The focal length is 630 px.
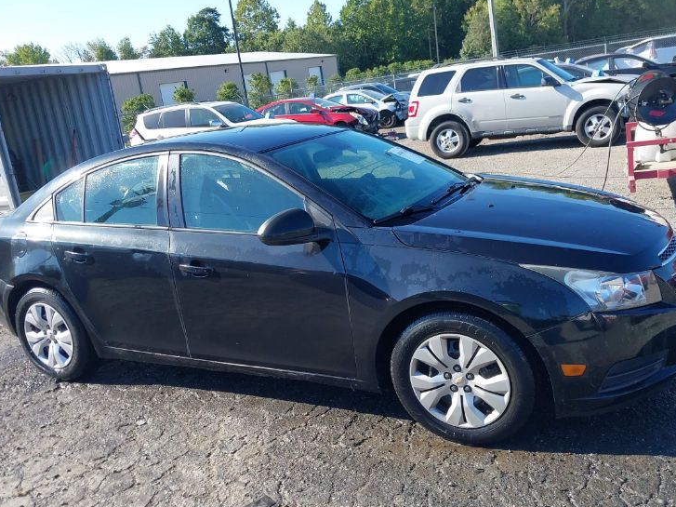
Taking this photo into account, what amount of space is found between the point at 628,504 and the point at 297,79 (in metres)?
57.7

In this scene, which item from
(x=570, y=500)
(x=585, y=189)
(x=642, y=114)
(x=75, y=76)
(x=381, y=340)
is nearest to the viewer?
(x=570, y=500)

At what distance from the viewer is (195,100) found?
47.0 meters

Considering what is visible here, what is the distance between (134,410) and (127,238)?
44.2 inches

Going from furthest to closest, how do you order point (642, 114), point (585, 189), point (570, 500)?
1. point (642, 114)
2. point (585, 189)
3. point (570, 500)

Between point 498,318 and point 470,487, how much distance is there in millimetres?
798

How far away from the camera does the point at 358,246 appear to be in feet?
10.9

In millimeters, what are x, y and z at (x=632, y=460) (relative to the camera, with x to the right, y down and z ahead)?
(1394, 975, 3018)

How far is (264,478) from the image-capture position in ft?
10.7

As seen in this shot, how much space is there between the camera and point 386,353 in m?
3.40

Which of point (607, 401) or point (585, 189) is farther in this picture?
point (585, 189)

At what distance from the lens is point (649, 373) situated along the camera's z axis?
9.98 feet

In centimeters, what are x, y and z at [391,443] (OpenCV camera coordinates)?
(29, 101, 342)

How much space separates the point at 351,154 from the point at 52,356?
8.55 ft

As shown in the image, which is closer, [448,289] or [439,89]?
[448,289]

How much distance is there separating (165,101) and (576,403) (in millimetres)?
48547

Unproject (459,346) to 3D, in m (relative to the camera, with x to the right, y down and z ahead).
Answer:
(0.60, 0.46, 3.12)

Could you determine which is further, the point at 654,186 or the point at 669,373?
the point at 654,186

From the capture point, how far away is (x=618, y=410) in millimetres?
3392

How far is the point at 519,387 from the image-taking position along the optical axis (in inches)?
119

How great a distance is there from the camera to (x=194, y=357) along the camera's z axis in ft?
13.0

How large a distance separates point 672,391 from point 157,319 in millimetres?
3038

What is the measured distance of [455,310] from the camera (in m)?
3.14
